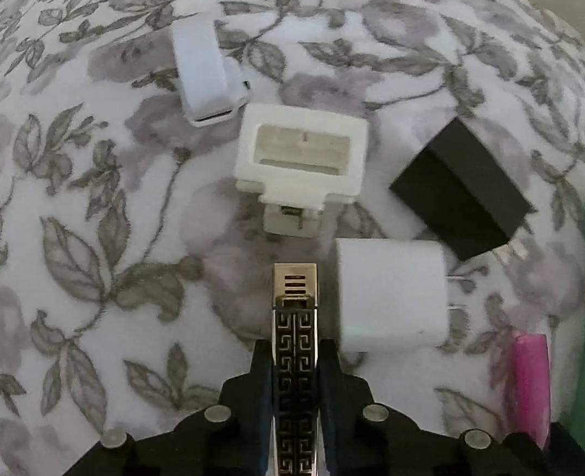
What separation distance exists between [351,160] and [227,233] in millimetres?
61

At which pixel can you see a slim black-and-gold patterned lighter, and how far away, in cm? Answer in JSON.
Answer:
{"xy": [294, 369], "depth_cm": 10.3}

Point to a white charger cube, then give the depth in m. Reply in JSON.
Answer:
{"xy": [387, 295], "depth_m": 0.113}

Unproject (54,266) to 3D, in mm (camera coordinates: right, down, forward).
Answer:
(-118, 12, 136)

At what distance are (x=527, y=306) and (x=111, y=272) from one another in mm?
204

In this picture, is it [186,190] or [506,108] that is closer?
[186,190]

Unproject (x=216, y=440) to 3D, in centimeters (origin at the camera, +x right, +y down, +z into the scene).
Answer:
(-1.8, 4.8, 6.8)

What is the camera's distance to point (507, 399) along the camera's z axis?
0.412 ft

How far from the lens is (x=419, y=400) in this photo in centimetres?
12.6

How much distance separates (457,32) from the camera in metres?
0.18

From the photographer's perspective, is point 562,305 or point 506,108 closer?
point 562,305

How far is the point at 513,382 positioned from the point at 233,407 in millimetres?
136

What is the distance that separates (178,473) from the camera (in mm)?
54

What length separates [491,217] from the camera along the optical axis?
0.372 ft

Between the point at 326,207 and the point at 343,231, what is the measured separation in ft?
0.04

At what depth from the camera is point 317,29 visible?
18.1cm

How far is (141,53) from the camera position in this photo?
0.17m

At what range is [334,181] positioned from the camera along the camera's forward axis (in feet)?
0.42

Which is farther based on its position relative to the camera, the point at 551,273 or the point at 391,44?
the point at 391,44
